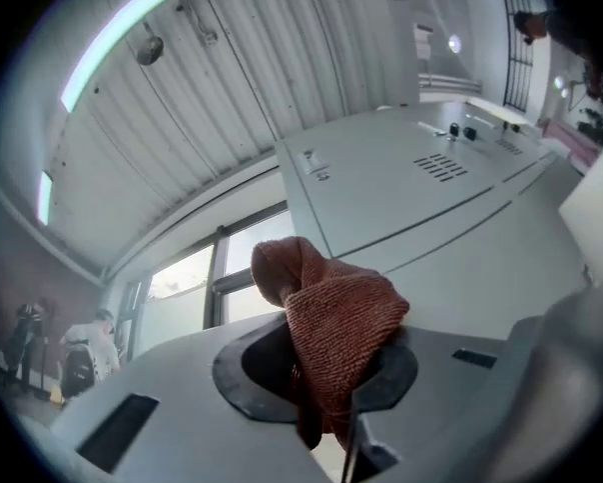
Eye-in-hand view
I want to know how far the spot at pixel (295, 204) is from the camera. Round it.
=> ~0.20 m
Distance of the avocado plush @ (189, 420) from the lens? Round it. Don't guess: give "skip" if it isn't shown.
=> skip
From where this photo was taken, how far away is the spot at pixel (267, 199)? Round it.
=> ~1.35 m
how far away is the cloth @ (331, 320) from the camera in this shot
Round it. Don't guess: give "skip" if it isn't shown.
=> ~0.07 m
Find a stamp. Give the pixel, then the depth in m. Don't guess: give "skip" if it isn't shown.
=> skip
